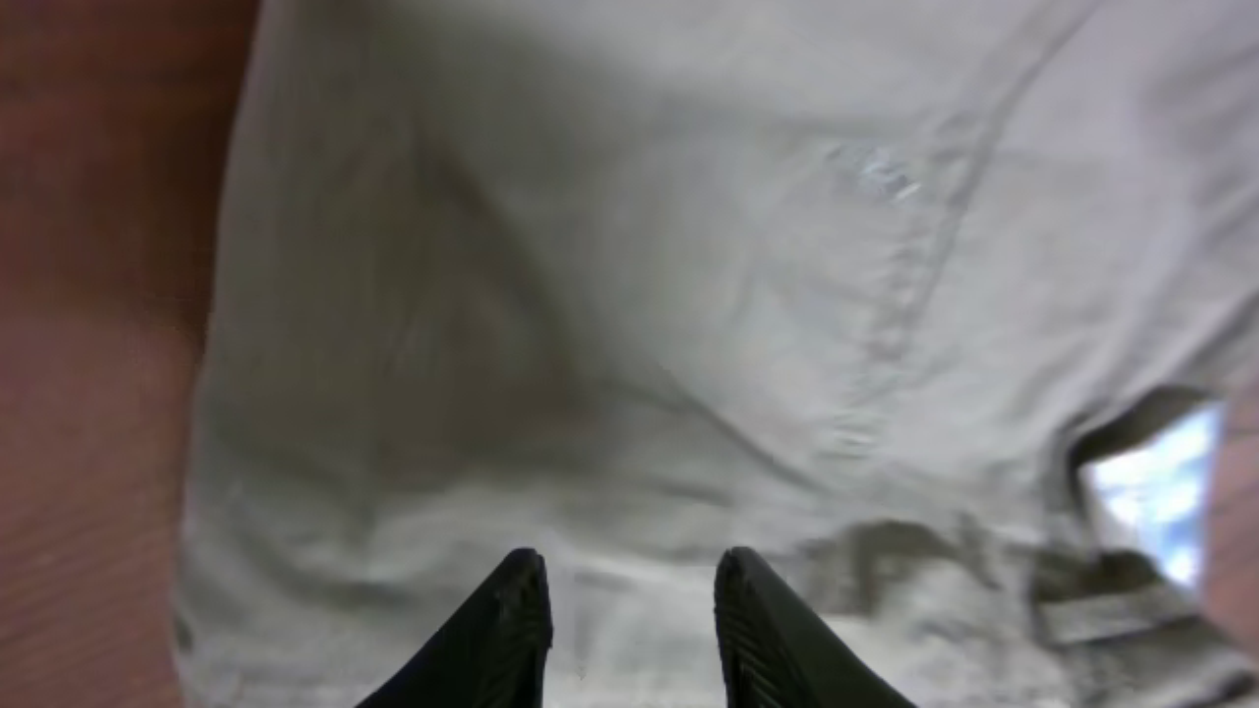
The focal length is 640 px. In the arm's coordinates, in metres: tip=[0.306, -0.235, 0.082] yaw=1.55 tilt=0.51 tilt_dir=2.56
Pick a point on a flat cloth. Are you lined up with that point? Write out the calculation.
Flat cloth: pixel (689, 295)
Spot straight below the gripper: (541, 467)
Gap right in the image ≈ 0.041 m
Gap up in the image ≈ 0.049 m
Image right, in the arm's axes = (cos(yaw), sin(yaw)) = (cos(1.55), sin(1.55)) = (0.021, 1.000)
Image up, in the arm's axes = (-sin(yaw), cos(yaw)) = (-1.000, 0.021)
Move = gap right · image right + gap up · image up = 0.041 · (0.021, 1.000) + 0.049 · (-1.000, 0.021) = (-0.048, 0.042) m
Goal = tip + move = (0.306, -0.235) + (-0.048, 0.042) = (0.258, -0.193) m
Length of the move = √((-0.048)² + 0.042²) = 0.064 m
Lined up (within 0.02 m)? 0.064 ≥ 0.02, so no
